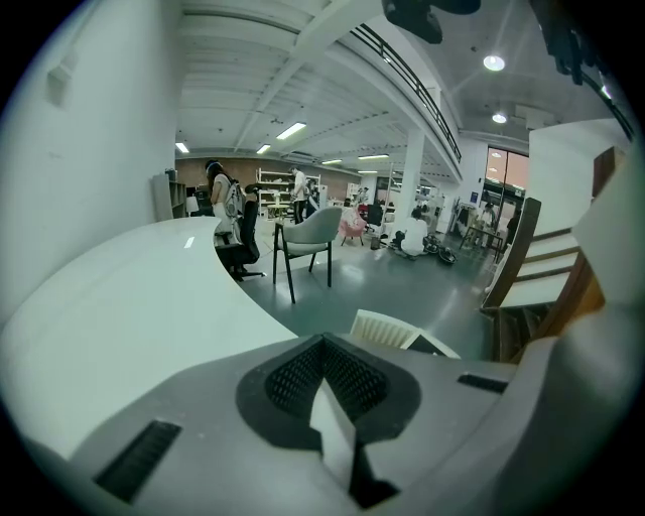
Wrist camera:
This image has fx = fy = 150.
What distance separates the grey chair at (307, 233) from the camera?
Roughly 1.01 m.

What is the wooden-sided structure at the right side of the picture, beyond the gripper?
It looks like a staircase with wooden sides.

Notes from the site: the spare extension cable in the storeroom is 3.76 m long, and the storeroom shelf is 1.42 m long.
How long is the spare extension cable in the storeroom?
The spare extension cable is 3.76 m long.

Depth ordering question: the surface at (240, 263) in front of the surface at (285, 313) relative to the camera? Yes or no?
No.

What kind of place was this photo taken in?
It was taken in a large indoor workspace with a high white ceiling and a grey-green floor.

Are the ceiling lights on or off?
The ceiling lights are on.

